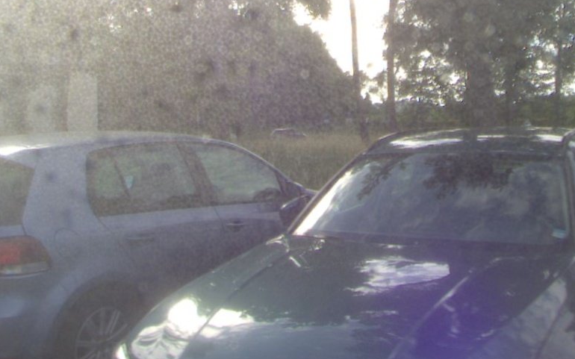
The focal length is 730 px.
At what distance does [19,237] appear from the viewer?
394 centimetres

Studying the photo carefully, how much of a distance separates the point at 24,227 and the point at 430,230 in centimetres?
238

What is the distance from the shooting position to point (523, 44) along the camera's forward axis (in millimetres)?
10458

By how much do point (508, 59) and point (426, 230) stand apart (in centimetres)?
643

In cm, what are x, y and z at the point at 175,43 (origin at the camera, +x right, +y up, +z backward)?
(-351, 411, -2292)

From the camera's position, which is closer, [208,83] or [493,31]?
[493,31]

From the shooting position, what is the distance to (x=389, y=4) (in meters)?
49.7

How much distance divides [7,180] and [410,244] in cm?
234

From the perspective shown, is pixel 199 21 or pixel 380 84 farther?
pixel 380 84

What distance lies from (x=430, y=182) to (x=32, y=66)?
2628cm

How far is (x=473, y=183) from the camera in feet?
12.4

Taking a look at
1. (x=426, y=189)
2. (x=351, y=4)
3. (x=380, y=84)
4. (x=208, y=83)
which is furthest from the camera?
(x=380, y=84)

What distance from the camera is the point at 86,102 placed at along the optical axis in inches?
2559

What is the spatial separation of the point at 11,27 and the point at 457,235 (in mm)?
26688

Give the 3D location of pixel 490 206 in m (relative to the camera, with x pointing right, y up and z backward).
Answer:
(1.46, -0.18, -5.22)

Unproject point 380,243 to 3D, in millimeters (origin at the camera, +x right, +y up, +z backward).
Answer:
(602, -390, -4716)

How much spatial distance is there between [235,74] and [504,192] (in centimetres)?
2150

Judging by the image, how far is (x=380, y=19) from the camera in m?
52.5

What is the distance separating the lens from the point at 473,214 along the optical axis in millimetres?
5062

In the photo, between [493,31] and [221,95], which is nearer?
[493,31]

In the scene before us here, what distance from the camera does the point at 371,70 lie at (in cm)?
5275

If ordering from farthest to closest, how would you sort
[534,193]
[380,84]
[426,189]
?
[380,84]
[426,189]
[534,193]

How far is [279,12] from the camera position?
21.8 metres
